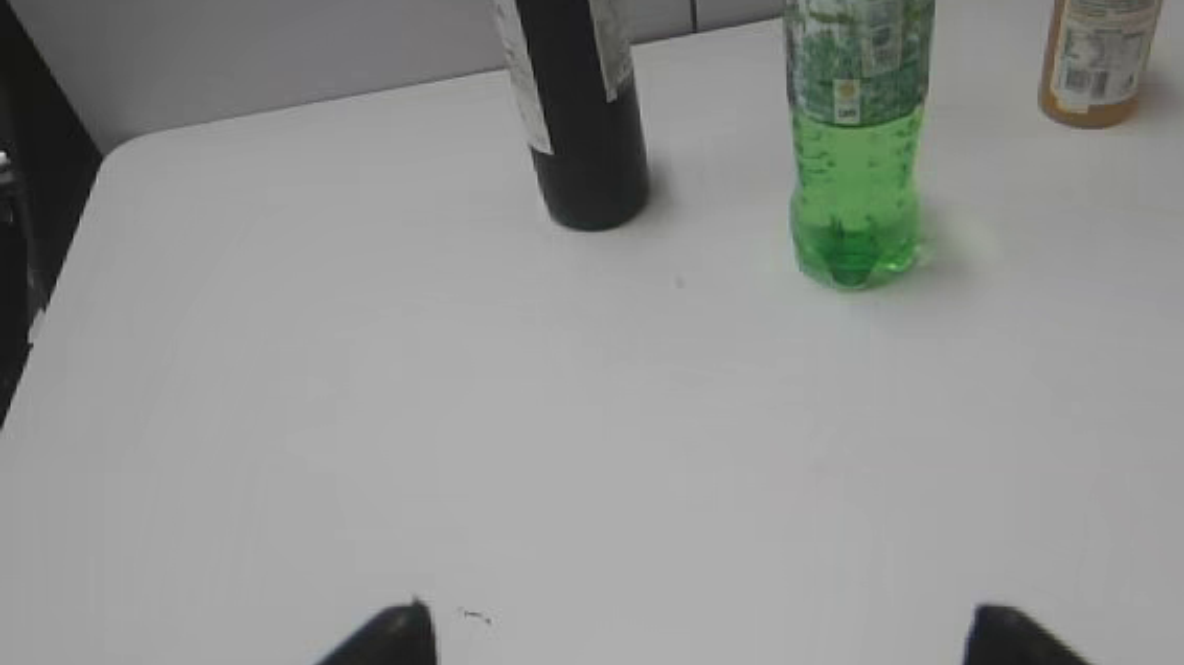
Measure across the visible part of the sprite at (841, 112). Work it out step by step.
Physical size ~ 5.5 cm
Edge pixels: (789, 112), (923, 112)
Size in pixels = 923 - 789 = 134 px
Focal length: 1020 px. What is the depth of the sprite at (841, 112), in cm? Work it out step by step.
Distance from the camera = focal length * physical size / size in pixels = 1020 * 5.5 / 134 = 41.9 cm
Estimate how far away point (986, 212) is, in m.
0.522
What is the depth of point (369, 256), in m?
0.551
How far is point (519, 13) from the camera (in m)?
0.461
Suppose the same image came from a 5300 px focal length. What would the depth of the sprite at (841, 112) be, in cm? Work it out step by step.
Distance from the camera = focal length * physical size / size in pixels = 5300 * 5.5 / 134 = 217.5 cm
